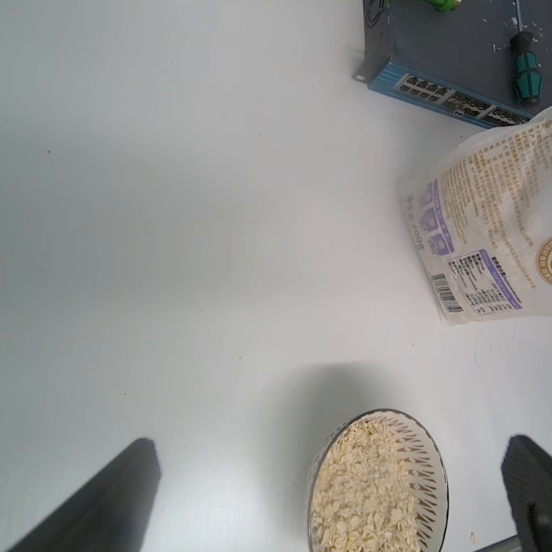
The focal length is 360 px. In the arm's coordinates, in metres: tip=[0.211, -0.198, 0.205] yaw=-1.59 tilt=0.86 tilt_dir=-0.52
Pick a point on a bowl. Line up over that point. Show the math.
Bowl: pixel (414, 443)
Spot straight below the gripper: (198, 385)
Offset right in the image ≈ 0.152 m
Offset up in the image ≈ -0.042 m
Image right, in the arm's axes = (cos(yaw), sin(yaw)) = (cos(-1.59), sin(-1.59)) = (-0.019, -1.000)
Image up, in the arm's axes = (-sin(yaw), cos(yaw)) = (1.000, -0.019)
Move = offset right × image right + offset up × image up = 0.152 × (-0.019, -1.000) + (-0.042) × (1.000, -0.019) = (-0.045, -0.151) m
Target = tip + move = (0.211, -0.198) + (-0.045, -0.151) = (0.166, -0.349) m
Distance to move = √((-0.045)² + (-0.151)²) = 0.158 m
Already lined up (within 0.02 m)? 0.158 ≥ 0.02, so no
